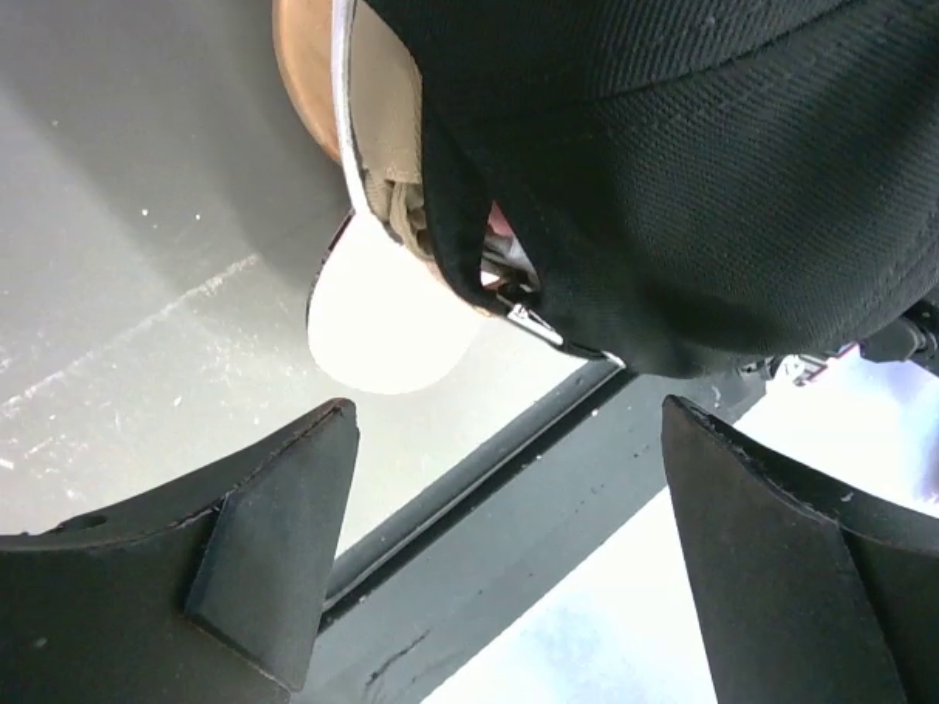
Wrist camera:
Which way the white hat near (390, 331) moves to reach the black hat near (730, 153), left or right in the image: right.
toward the white hat near (390, 331), the camera-relative depth direction for the black hat near (730, 153): farther
The vertical direction in the picture that takes the black hat near (730, 153) to the white hat near (390, 331) is down.
